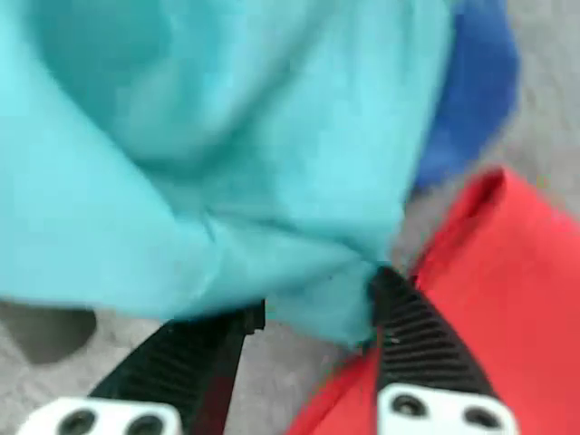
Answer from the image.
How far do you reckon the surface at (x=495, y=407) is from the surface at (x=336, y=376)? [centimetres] Approximately 8 cm.
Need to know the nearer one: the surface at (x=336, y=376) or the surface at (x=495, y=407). It looks like the surface at (x=495, y=407) is nearer.
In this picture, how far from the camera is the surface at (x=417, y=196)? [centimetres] That's 13 cm.
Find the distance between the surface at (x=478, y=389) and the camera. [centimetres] Roughly 8 cm from the viewpoint.
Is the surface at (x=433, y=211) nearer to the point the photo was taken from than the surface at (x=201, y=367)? No.
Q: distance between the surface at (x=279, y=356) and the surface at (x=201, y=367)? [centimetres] 6 cm or so.
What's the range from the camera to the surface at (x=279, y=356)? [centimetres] The surface at (x=279, y=356) sits about 14 cm away.
